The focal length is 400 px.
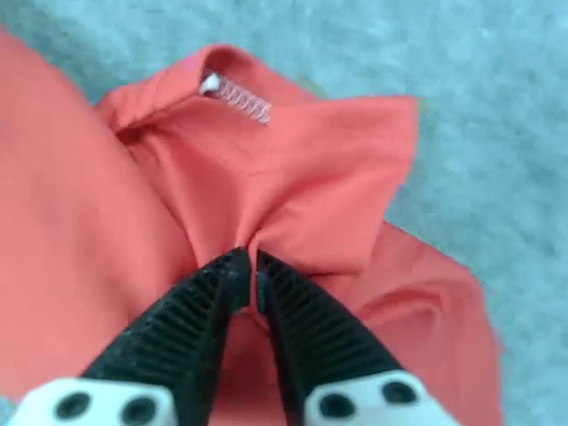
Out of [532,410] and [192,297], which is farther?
[532,410]

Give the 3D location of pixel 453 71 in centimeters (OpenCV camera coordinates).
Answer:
(6.4, -5.0, 14.8)

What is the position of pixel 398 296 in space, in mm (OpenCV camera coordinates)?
(46, 34, 153)

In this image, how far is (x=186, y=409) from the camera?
0.261 feet

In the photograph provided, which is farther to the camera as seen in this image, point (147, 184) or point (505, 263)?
point (505, 263)

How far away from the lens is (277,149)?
5.43 inches

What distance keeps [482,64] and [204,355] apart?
13.8 cm

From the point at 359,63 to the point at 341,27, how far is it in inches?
0.55

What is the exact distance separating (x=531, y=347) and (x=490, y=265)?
1.98 inches

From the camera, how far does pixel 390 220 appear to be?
161mm

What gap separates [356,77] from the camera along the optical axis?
0.146m

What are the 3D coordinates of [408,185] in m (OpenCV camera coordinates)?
(0.051, -0.009, 0.158)

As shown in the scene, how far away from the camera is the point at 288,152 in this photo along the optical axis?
0.451 feet

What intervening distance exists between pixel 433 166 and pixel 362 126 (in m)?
0.040

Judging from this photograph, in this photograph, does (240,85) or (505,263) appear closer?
(240,85)

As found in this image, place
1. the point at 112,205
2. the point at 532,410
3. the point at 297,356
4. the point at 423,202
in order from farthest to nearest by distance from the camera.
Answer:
the point at 532,410
the point at 423,202
the point at 112,205
the point at 297,356

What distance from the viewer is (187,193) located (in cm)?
13.8

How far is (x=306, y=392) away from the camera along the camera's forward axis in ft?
0.259

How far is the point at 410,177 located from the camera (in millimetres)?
158

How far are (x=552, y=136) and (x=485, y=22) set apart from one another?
0.053 metres

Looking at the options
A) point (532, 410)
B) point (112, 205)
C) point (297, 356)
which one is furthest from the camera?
point (532, 410)

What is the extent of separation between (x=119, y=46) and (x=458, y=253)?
0.152 metres

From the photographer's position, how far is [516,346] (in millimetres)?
186
